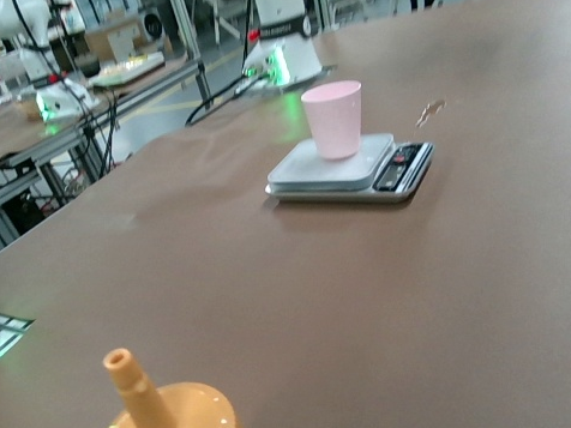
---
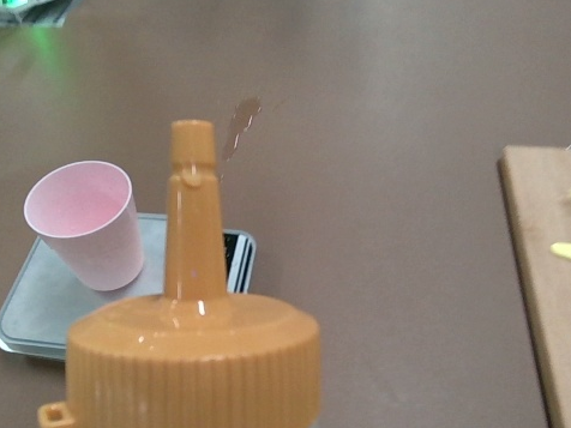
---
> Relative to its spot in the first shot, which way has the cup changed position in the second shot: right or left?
left
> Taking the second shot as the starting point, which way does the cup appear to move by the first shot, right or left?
right
